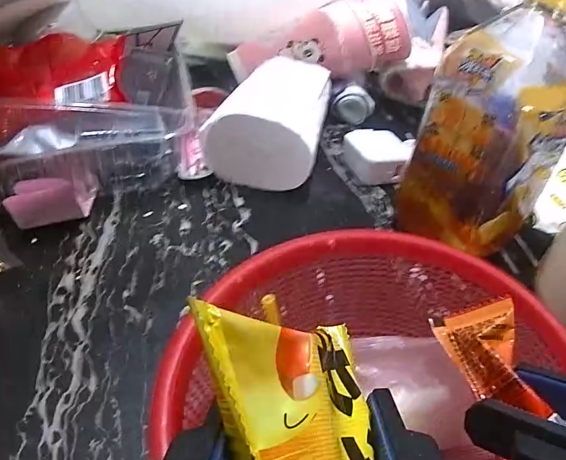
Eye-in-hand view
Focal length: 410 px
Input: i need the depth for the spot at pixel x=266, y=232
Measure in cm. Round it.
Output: Approximately 27 cm.
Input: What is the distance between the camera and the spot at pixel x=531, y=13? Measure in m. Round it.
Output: Approximately 0.17 m.
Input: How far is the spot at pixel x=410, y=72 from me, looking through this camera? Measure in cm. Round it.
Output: Approximately 41 cm.
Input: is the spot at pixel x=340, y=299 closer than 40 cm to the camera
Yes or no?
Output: Yes.
